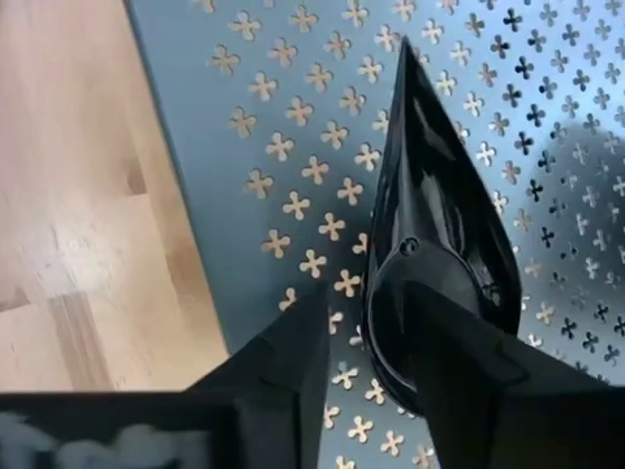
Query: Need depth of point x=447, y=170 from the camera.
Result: Roughly 11.1 cm.
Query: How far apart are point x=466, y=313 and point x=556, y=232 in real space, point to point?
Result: Straight line: 7.7 cm.
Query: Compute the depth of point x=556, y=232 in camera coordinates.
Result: 14.0 cm.
